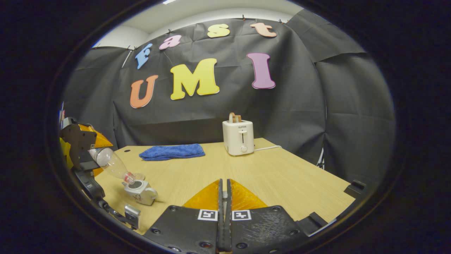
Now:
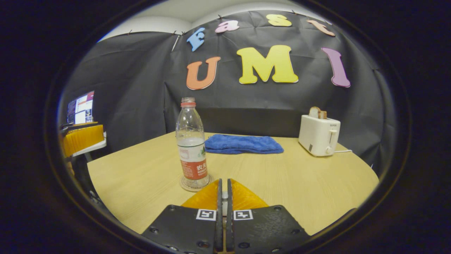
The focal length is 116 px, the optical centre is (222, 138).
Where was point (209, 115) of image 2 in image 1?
[149, 130]
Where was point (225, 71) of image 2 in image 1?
[160, 88]
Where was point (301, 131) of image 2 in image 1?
[224, 135]
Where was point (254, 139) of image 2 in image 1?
[182, 147]
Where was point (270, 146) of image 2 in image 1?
[193, 151]
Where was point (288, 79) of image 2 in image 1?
[210, 91]
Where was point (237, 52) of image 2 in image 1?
[171, 70]
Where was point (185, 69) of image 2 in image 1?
[129, 88]
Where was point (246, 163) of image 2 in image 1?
[171, 166]
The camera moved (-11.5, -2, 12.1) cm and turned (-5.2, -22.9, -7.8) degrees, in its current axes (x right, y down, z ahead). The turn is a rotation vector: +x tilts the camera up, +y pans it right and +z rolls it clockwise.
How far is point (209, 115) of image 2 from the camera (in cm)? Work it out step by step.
Match in image 1: (149, 130)
Lens distortion: too large to triangulate
Depth ≈ 76.2 cm
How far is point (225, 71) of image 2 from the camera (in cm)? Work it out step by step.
Match in image 1: (160, 88)
Lens distortion: too large to triangulate
Depth ≈ 64.0 cm
